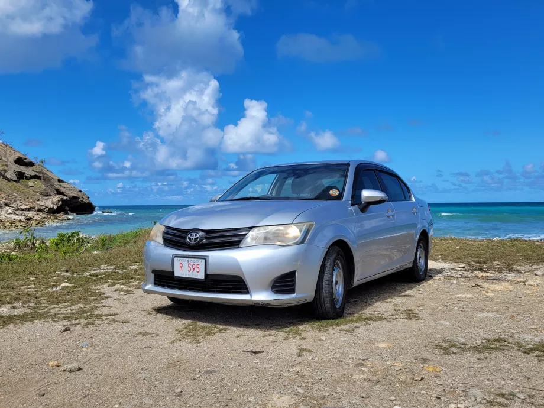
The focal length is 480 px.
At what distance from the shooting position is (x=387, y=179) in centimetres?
661

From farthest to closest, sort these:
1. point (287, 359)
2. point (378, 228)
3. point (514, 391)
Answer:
point (378, 228), point (287, 359), point (514, 391)

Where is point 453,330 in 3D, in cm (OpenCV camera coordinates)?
(164, 114, 435)

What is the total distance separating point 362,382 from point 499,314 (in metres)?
2.63

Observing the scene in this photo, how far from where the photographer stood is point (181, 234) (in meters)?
4.59

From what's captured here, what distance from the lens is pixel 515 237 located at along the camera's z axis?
19984 mm

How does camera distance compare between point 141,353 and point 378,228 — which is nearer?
point 141,353

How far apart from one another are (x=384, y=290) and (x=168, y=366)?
3.88 metres

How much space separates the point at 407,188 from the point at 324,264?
3.30 metres

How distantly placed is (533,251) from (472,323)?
6319 mm

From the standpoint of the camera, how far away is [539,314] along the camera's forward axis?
4984 mm

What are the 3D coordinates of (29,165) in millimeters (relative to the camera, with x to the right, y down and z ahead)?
(-28587, -4492, 56500)

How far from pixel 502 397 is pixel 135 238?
11.8m

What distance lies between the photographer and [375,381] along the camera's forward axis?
305 centimetres

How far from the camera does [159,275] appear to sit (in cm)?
473

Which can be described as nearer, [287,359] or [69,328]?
[287,359]

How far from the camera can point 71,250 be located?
1057 cm

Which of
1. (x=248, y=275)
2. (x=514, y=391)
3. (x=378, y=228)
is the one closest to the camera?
(x=514, y=391)

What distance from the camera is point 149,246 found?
4852mm

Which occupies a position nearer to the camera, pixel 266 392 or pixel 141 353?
pixel 266 392

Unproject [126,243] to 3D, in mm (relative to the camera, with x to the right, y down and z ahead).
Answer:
(-3737, 1028, 12352)

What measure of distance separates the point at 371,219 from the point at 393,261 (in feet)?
3.10

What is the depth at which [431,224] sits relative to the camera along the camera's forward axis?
25.3ft
